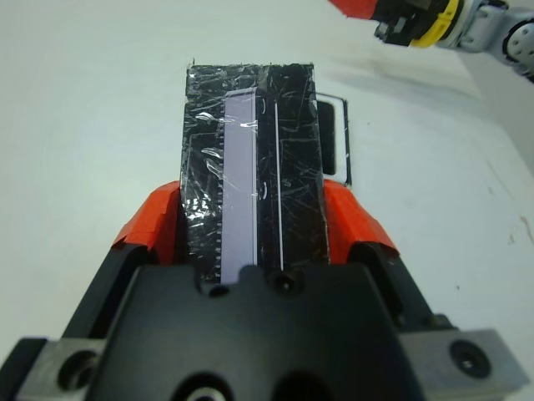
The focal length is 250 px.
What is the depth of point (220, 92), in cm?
13.2
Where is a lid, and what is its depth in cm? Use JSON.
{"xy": [249, 168], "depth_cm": 11.5}
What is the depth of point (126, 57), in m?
0.270
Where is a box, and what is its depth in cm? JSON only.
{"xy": [338, 139], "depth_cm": 18.7}
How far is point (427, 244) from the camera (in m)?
0.166
